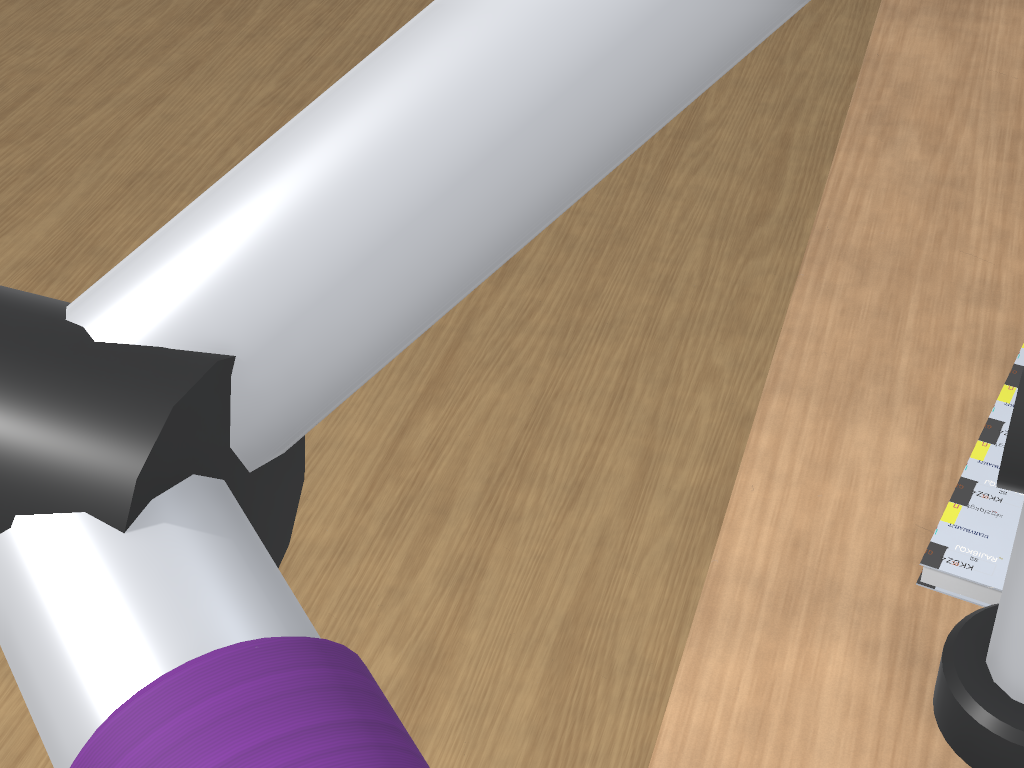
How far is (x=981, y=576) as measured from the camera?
70.2 cm

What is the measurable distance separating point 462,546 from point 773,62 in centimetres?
144.9

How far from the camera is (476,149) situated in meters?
0.28

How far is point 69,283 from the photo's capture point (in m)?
2.41

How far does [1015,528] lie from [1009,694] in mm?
128

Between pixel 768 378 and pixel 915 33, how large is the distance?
0.47 metres

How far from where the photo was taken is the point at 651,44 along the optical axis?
28.9cm

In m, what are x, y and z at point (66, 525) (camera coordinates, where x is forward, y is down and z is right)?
(0.259, 0.024, -0.076)

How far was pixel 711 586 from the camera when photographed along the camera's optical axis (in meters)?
0.72

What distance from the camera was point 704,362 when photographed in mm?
2199

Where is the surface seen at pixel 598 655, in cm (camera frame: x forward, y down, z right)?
(176.2, 31.5, 10.0)

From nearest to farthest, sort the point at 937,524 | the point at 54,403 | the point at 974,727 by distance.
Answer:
the point at 54,403 → the point at 974,727 → the point at 937,524

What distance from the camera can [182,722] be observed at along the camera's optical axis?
22.7cm

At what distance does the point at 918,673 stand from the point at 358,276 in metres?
0.47

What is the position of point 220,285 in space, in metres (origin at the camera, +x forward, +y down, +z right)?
(0.278, -0.018, -0.053)

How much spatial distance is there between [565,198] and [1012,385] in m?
0.58

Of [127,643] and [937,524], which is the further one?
[937,524]

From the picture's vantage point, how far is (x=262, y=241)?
27.9 centimetres

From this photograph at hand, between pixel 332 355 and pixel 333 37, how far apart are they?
292.0 cm

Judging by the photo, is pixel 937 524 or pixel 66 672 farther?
pixel 937 524

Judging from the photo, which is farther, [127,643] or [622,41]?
[622,41]

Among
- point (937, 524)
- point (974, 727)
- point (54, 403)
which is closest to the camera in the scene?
point (54, 403)

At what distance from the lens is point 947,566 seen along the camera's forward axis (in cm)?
70.8
